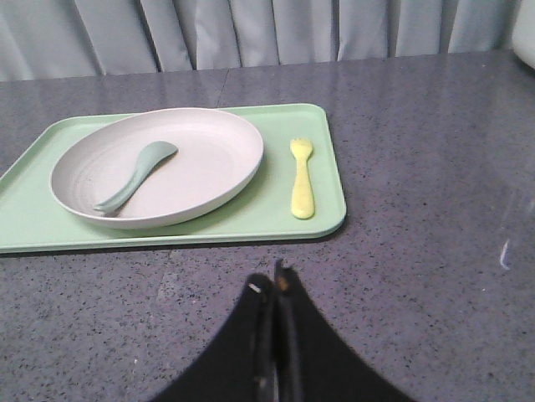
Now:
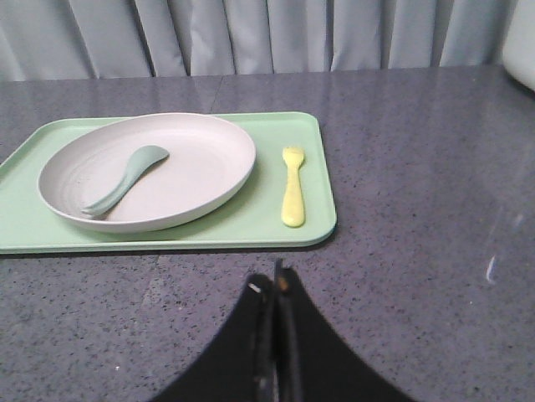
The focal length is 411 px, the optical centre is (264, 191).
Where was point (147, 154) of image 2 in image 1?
[156, 150]
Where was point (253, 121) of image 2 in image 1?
[260, 114]
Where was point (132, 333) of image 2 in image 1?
[148, 327]
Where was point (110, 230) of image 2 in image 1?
[123, 227]
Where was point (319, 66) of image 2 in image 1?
[326, 56]
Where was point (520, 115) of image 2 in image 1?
[530, 100]
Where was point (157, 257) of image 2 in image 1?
[169, 252]
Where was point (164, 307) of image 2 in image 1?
[178, 301]
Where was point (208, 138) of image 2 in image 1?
[216, 132]
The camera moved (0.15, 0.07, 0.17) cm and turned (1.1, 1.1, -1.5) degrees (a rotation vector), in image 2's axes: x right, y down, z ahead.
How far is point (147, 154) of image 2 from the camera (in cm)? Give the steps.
Same point in image 1: (156, 150)
Lens distortion: small
With the camera's turn undone = (156, 150) rotated by (-1.1, -1.1, 1.5) degrees = (149, 155)
Parallax in x = 149 - 147 = 2 px, too small to triangulate
Estimated depth ≈ 47.9 cm
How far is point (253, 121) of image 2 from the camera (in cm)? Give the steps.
Same point in image 1: (260, 114)
Lens distortion: small
With the camera's turn undone = (260, 114) rotated by (-1.1, -1.1, 1.5) degrees = (254, 122)
Parallax in x = 254 - 253 = 1 px, too small to triangulate
Estimated depth ≈ 57.7 cm
